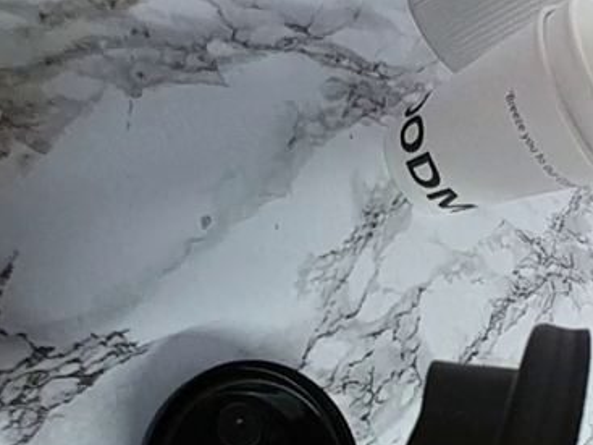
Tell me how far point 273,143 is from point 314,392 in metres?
0.113

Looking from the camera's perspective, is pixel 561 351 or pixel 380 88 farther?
pixel 380 88

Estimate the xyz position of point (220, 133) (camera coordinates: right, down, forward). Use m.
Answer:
(-0.033, -0.039, 0.235)

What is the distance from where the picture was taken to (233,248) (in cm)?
22.3

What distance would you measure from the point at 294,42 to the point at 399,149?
7.8 cm

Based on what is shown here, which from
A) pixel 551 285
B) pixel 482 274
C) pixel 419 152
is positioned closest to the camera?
pixel 419 152

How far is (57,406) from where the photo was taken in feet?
0.550

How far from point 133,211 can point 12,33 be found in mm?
90

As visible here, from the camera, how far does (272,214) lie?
0.239 metres

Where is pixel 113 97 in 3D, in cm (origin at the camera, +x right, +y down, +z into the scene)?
(-7.4, -5.1, 21.1)

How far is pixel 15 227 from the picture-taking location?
0.581ft

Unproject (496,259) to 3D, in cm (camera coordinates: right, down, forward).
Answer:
(12.4, 2.2, 32.1)

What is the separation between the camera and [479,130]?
23.0cm

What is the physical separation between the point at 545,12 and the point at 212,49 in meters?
0.148

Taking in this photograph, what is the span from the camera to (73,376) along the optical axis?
0.174 meters

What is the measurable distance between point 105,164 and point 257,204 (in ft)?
0.222

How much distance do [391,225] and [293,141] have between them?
0.221 feet

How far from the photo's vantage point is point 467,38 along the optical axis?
0.325 metres

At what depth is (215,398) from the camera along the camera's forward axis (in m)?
0.186

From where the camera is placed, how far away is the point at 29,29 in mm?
197

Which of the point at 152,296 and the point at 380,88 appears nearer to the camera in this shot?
the point at 152,296

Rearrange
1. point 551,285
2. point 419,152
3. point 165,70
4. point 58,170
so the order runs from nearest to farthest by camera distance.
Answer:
point 58,170 < point 165,70 < point 419,152 < point 551,285

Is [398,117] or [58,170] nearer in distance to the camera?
[58,170]
